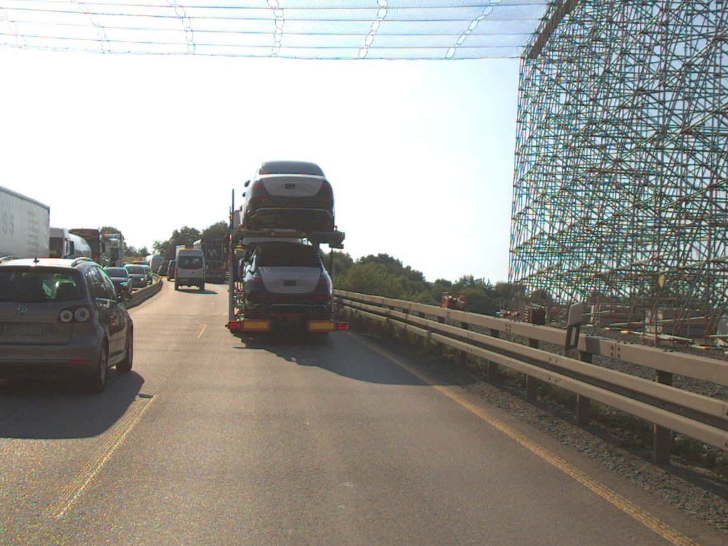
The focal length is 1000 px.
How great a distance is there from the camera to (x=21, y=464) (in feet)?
24.7

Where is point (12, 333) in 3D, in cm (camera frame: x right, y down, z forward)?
(-388, 64, 1078)

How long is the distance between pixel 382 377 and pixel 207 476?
286 inches

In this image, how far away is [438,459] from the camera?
27.1 ft

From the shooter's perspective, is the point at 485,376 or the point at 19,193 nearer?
the point at 485,376

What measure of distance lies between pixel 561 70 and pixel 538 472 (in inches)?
1808

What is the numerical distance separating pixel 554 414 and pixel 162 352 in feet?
30.0

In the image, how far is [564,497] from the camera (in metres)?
6.89

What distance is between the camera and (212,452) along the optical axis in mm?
8207

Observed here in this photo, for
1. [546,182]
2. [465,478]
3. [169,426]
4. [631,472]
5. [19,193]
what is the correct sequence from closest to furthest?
[465,478]
[631,472]
[169,426]
[19,193]
[546,182]

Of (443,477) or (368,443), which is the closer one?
(443,477)

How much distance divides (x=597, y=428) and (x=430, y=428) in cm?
170

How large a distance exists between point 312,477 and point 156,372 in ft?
24.6

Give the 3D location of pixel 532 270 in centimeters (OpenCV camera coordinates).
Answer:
(942, -13, 5659)

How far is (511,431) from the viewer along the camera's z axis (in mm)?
9720

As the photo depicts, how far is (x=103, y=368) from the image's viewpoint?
1189 centimetres

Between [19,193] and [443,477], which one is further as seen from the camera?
[19,193]

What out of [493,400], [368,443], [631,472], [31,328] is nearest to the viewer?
[631,472]

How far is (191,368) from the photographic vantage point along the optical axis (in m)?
15.2

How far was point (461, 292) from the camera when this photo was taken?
46403mm

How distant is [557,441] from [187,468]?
3481 mm

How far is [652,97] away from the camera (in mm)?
36543

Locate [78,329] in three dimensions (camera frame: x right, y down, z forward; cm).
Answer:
(-319, 61, 1099)
